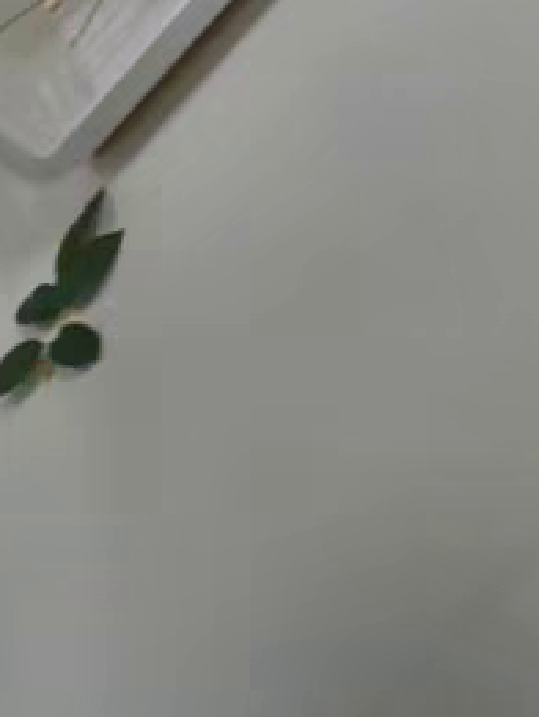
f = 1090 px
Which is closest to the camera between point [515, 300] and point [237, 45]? Point [515, 300] is nearer.
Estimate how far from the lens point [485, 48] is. 51.9 cm or so.
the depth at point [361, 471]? 44.7 cm.
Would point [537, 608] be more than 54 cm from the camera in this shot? No
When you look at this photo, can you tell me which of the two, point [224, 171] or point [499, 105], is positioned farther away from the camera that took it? I think point [224, 171].
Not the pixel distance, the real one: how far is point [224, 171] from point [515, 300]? Around 26.1 cm.
